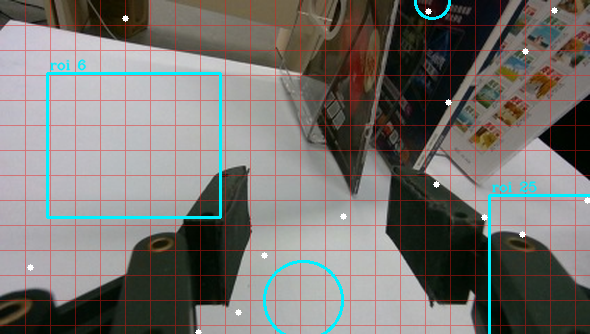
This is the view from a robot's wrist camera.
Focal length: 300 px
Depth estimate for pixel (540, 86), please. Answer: Roughly 309 mm
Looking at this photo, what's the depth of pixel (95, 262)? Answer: Roughly 167 mm
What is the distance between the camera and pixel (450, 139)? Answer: Roughly 389 mm
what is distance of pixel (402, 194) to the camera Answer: Roughly 94 mm
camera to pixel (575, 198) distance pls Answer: Roughly 431 mm
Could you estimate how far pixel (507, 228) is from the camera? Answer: Roughly 322 mm
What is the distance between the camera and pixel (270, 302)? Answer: Roughly 183 mm
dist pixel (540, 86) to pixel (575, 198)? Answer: Roughly 232 mm
